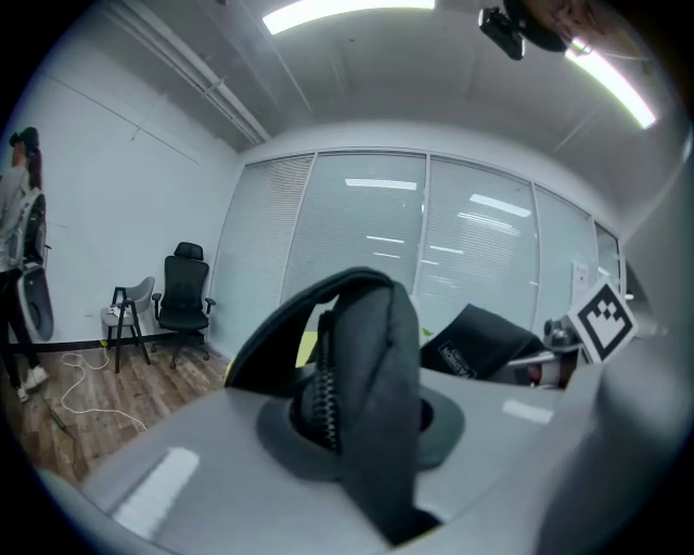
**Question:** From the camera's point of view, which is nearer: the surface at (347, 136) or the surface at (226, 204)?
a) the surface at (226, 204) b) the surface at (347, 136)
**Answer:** b)

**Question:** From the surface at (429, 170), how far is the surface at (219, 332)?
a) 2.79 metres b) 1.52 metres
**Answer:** a)

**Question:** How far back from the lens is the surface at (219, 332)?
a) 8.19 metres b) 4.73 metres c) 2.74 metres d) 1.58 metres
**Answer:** d)

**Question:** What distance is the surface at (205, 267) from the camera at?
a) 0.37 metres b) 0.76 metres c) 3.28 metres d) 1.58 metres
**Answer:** d)

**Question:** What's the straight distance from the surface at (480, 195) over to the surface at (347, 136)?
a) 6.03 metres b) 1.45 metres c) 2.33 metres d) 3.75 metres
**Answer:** b)

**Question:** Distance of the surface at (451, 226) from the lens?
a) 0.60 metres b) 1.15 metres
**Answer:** b)

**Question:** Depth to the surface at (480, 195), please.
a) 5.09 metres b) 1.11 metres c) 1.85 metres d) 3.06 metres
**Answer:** b)

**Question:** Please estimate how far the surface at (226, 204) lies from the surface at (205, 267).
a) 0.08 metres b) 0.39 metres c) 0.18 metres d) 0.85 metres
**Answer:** d)

